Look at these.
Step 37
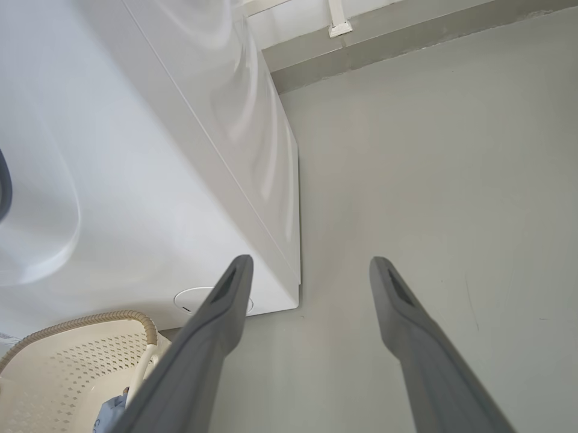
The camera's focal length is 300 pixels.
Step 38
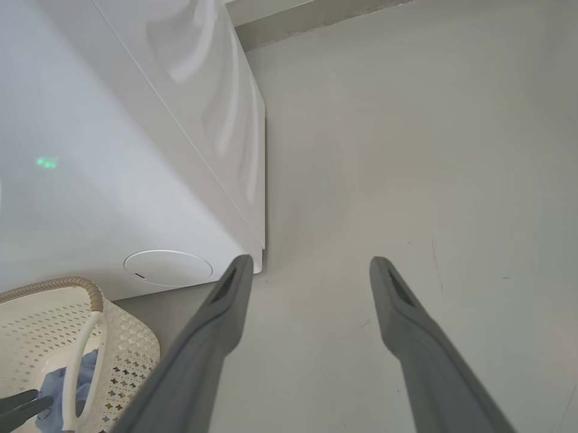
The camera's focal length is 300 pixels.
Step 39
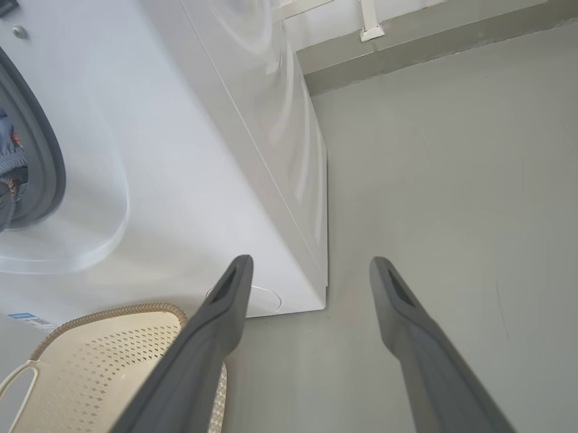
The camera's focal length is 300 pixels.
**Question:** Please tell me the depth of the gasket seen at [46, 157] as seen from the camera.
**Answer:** 9.8 inches

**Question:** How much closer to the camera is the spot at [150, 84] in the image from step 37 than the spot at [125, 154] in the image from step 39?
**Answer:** 1.4 inches

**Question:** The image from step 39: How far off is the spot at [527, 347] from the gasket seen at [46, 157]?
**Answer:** 19.2 inches

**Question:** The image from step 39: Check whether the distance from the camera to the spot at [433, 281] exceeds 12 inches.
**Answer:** yep

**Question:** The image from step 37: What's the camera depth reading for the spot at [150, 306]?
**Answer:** 15.4 inches

